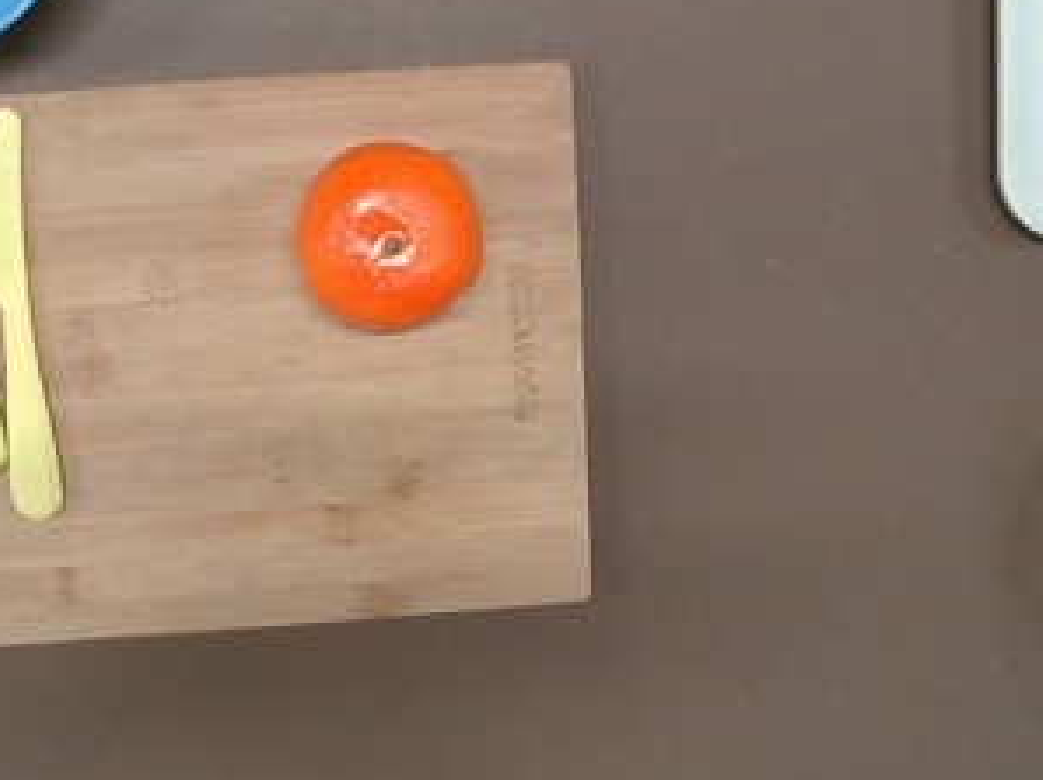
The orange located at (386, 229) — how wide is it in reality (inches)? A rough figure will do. Something like 3 inches.
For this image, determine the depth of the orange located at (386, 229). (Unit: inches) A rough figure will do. The camera is 20 inches from the orange located at (386, 229).
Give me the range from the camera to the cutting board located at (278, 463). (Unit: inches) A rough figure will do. Maybe 23 inches.
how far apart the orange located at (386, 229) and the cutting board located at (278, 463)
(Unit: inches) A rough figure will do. roughly 5 inches
